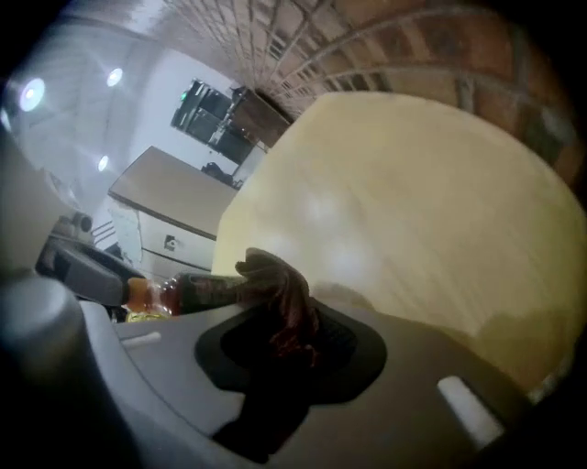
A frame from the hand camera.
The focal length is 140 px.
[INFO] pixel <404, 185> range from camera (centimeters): 10.1
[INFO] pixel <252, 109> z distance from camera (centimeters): 126.7
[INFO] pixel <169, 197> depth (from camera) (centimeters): 121.0
